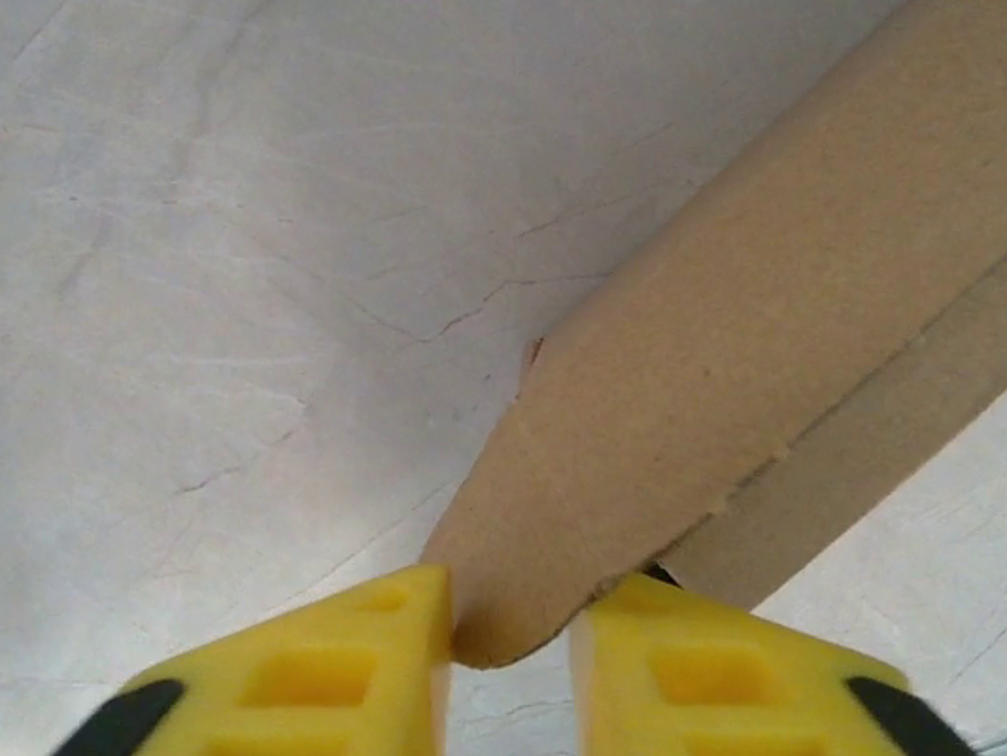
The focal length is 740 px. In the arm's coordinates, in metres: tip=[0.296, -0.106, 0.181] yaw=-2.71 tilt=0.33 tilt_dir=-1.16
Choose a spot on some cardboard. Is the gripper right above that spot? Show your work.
Cardboard: pixel (834, 350)
Spot straight below the gripper: (513, 604)
Error right in the picture ≈ 0.035 m
Error up in the picture ≈ 0.033 m
Picture right, in the arm's axes = (cos(yaw), sin(yaw)) = (cos(-2.71), sin(-2.71)) = (-0.908, -0.418)
Picture up, in the arm's axes = (-sin(yaw), cos(yaw)) = (0.418, -0.908)
Move = error right × picture right + error up × picture up = 0.035 × (-0.908, -0.418) + 0.033 × (0.418, -0.908) = (-0.018, -0.045) m
Target = tip + move = (0.296, -0.106) + (-0.018, -0.045) = (0.278, -0.151) m
Length of the move = √((-0.018)² + (-0.045)²) = 0.048 m
Lined up (within 0.02 m)? 0.048 ≥ 0.02, so no
